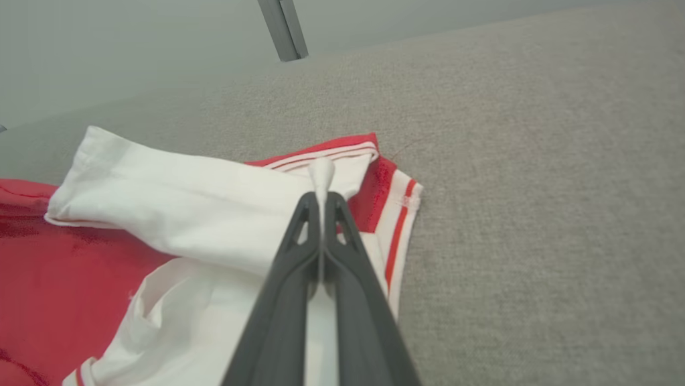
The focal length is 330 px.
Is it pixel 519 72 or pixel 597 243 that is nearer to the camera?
pixel 597 243

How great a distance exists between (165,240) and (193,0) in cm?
64.3

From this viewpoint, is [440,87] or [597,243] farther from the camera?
[440,87]

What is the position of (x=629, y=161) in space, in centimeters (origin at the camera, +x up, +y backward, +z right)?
(1.6, -16.4, 14.2)

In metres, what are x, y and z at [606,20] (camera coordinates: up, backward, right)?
(0.146, -0.275, 0.225)

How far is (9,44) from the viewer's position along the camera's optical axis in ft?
2.333

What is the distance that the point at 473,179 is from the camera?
0.571 ft

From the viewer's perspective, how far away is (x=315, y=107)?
25.9 cm

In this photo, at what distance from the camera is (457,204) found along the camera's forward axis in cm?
16.5

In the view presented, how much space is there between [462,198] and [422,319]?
0.065 m

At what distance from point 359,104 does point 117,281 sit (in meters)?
0.193

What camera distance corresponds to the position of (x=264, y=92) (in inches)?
12.06

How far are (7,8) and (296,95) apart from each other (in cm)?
85.4

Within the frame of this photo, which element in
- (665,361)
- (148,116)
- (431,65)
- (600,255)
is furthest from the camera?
(148,116)

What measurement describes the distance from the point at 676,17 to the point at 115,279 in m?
0.443

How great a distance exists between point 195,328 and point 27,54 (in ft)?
3.307

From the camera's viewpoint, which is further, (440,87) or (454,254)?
(440,87)

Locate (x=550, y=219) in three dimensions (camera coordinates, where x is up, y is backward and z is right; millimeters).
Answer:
(-12, -151, 93)

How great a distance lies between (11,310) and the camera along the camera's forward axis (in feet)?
0.575

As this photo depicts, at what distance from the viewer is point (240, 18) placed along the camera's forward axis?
2.010 feet

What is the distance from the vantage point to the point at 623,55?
0.750ft

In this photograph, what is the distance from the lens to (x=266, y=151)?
9.00 inches

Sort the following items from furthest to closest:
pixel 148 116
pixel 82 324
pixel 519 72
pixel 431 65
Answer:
pixel 148 116 > pixel 431 65 > pixel 519 72 > pixel 82 324
